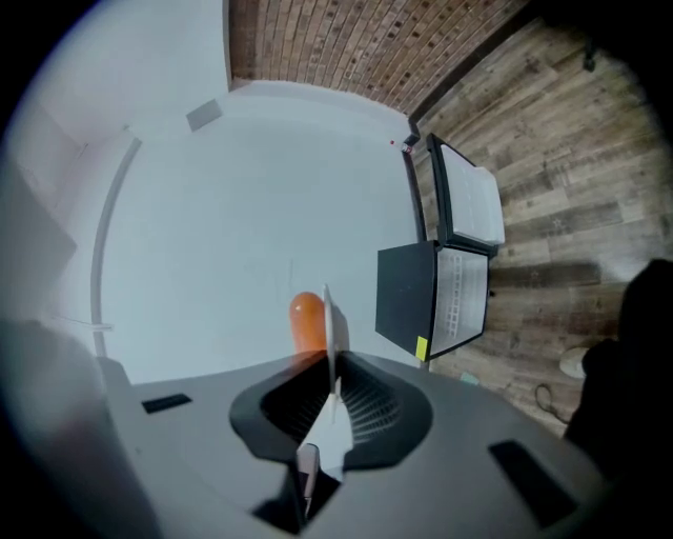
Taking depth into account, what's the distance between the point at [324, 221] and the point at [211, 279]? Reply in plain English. Best guess: 23.6 in.
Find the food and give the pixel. [306, 318]
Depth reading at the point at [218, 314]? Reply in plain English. I'd say 23.3 in.
